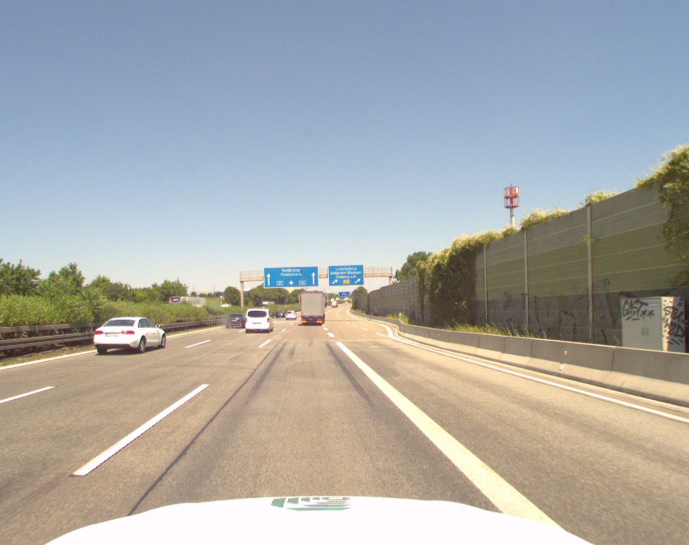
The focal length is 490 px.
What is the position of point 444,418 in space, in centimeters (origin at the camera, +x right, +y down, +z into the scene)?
(143, 210, 704)

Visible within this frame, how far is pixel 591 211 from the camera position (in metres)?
14.8

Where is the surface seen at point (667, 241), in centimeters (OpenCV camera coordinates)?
(686, -61, 1113)

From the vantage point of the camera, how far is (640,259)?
12729 mm

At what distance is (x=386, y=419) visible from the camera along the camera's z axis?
6940mm

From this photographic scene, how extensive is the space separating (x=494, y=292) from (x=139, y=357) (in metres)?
15.0

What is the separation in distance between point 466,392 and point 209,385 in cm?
534

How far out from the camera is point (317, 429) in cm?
632

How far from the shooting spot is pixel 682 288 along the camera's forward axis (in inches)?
446

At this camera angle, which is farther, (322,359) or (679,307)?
(322,359)

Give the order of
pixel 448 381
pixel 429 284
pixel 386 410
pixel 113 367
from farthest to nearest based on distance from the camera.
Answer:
pixel 429 284
pixel 113 367
pixel 448 381
pixel 386 410

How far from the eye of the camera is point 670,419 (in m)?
7.15

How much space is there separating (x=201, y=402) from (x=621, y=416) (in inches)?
257

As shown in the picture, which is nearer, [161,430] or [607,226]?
[161,430]

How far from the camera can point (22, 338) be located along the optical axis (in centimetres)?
1693

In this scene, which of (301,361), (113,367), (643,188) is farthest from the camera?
(301,361)

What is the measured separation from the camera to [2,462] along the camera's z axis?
15.4 feet

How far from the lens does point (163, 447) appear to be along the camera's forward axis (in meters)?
5.39

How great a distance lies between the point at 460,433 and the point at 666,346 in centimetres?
724

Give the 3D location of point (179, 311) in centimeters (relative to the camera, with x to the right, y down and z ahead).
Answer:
(-1328, 314, 3759)

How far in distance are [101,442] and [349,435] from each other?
304 centimetres

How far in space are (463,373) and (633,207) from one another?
5877mm
